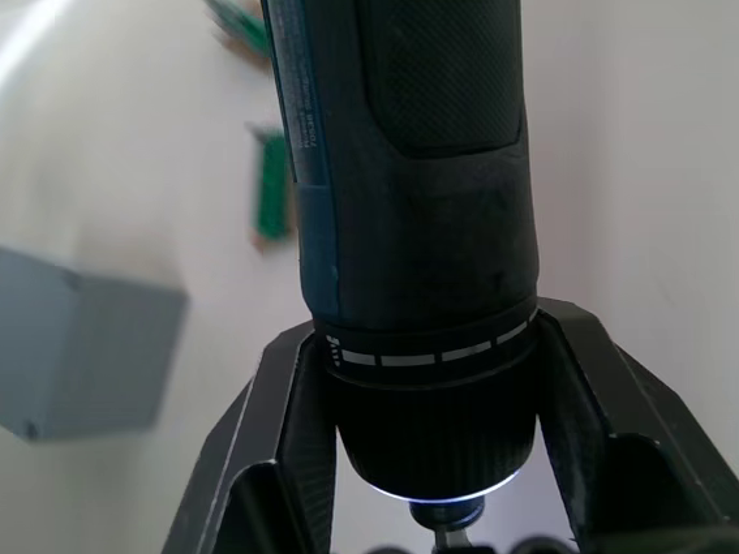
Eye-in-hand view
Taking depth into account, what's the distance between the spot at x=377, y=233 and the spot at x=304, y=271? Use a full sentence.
distance from the spot at x=377, y=233 to the spot at x=304, y=271 is roughly 1.5 cm

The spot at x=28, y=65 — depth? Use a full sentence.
The estimated depth of the spot at x=28, y=65 from the camera is 33.0 cm.

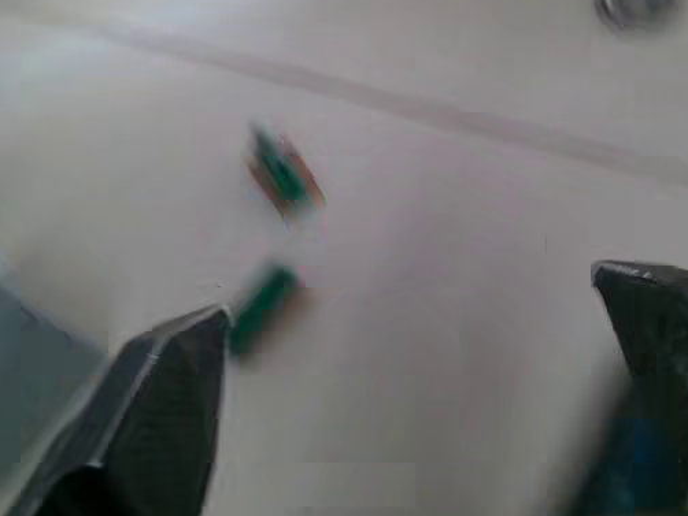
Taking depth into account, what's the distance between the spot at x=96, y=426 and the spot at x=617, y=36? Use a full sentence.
distance from the spot at x=96, y=426 to the spot at x=617, y=36 is roughly 35.1 cm

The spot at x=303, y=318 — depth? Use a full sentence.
The estimated depth of the spot at x=303, y=318 from the camera is 24.4 cm.

